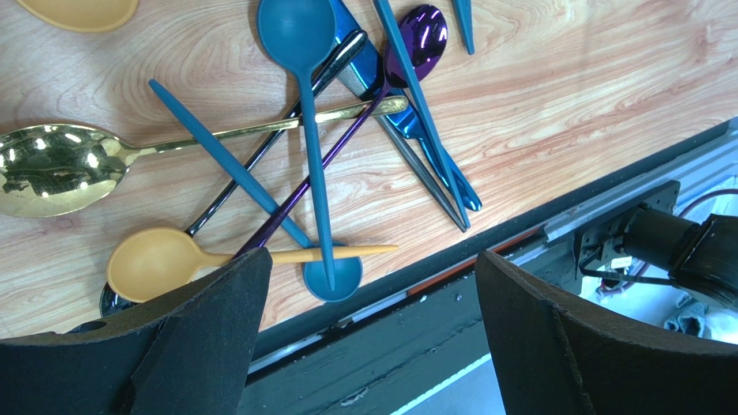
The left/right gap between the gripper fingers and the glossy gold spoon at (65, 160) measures 12.9 cm to the left.
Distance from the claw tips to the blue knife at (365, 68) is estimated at 13.0 cm.
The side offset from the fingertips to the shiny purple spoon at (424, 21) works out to 2.9 cm to the right.
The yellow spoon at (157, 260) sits 19.6 cm from the camera.
